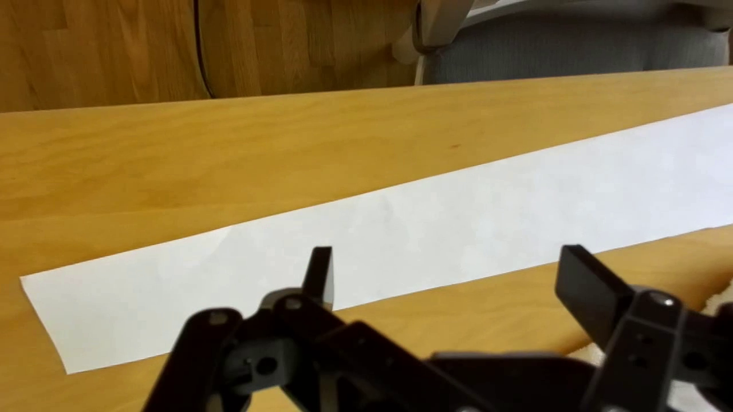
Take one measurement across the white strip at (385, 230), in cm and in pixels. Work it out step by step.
True span ≈ 6.9 cm
Edge pixels: (376, 191), (401, 294)
Span in the image = √((401 − 376)² + (294 − 191)²) = 106 px
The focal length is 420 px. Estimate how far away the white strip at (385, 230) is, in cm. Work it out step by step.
Depth = focal length × true span ÷ span in the image = 420 × 6.9 ÷ 106 = 27.3 cm
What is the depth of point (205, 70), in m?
0.951
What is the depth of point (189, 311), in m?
0.275
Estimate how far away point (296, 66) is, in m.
0.947
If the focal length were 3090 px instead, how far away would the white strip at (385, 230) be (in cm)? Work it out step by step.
Depth = focal length × true span ÷ span in the image = 3090 × 6.9 ÷ 106 = 201.1 cm
